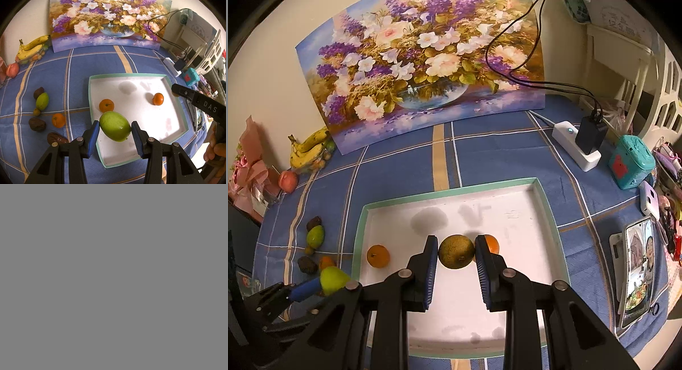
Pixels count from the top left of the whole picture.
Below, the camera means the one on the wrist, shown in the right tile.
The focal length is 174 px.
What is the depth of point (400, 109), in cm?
36.3
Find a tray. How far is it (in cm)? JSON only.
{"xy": [546, 209], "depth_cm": 21.5}
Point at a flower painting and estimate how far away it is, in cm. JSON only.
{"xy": [432, 71], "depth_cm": 30.5}
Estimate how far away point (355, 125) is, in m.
0.372
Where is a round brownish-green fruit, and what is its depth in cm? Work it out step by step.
Pixel: (457, 251)
Edges: (456, 234), (456, 269)
Apparent span = 269 - 234 = 35 px
Real span ~ 2.3 cm
Distance = focal length * real span / apparent span = 174 * 2.3 / 35 = 11.4 cm
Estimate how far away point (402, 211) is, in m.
0.282
